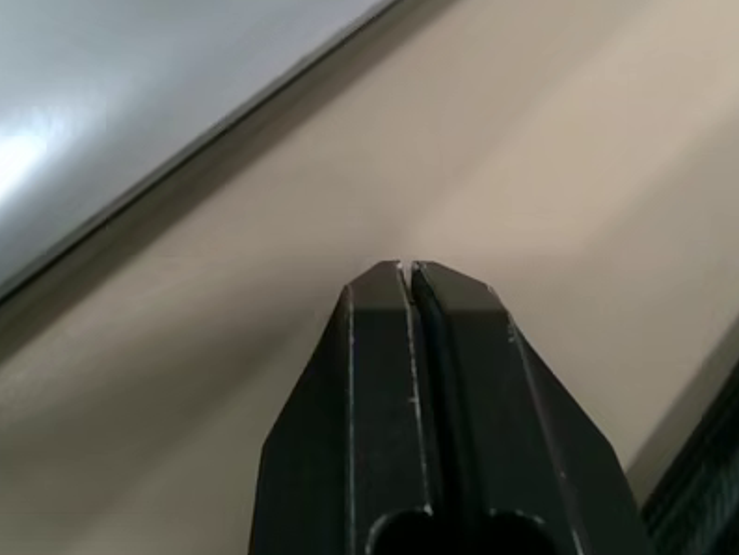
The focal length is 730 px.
Tell me the distance from the viewpoint to the spot at 525,406.
a. 6.8cm
b. 3.3cm
a
Am I right that the spot at 712,174 is closer to the camera than the spot at 583,421, or not?
a. No
b. Yes
a
Estimate how far the spot at 343,304 lies from the spot at 354,377 in the physical scene. In cm, please.
1.3cm
Measure how far the spot at 127,527 and the spot at 712,174 are from each other.
a. 22.7cm
b. 10.7cm
b
Looking at this photo, what's the depth of the spot at 343,304?
a. 8.0cm
b. 13.2cm
a
What's the camera depth reading for the spot at 127,527?
a. 4.3cm
b. 17.0cm
c. 8.6cm
d. 33.5cm
c
